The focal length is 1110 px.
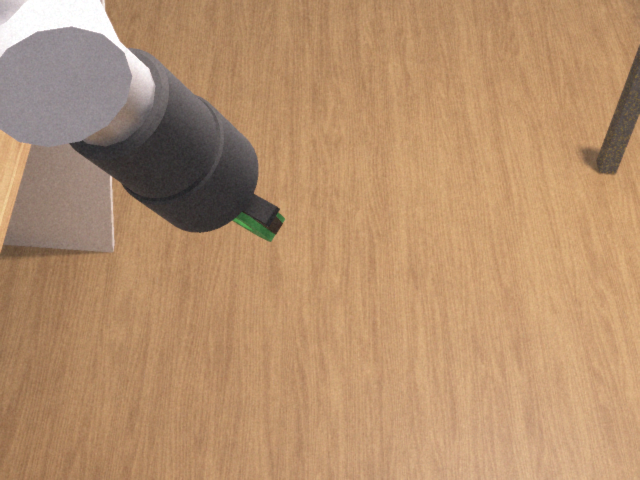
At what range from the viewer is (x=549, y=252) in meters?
2.11

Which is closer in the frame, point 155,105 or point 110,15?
point 155,105

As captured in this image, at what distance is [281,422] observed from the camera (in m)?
1.77

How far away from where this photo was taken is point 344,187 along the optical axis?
2.18 meters

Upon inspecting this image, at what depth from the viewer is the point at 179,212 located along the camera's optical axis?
0.69m

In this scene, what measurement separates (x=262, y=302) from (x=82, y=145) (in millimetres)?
1331

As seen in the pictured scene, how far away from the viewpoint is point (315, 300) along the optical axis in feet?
6.45

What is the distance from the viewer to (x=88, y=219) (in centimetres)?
193.6

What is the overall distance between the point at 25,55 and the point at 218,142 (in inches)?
6.88

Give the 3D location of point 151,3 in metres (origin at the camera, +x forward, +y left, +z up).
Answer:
(2.554, 0.389, 0.546)

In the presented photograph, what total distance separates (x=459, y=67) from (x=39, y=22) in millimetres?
2052

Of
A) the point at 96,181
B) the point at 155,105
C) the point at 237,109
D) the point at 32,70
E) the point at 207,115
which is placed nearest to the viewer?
the point at 32,70

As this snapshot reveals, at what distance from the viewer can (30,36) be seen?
0.52 m

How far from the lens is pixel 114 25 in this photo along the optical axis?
8.135 ft

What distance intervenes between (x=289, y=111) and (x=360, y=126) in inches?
6.02

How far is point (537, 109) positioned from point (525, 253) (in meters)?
0.46

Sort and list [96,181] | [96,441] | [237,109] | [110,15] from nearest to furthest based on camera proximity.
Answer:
1. [96,441]
2. [96,181]
3. [237,109]
4. [110,15]

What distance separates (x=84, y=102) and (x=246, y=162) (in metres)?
0.17

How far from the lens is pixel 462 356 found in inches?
75.18

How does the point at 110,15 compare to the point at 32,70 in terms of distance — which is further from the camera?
the point at 110,15

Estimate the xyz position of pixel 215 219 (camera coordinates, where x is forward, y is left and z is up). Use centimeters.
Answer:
(71.1, 6.7, 1.3)

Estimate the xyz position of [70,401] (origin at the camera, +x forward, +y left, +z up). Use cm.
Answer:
(176.0, 39.7, -25.7)
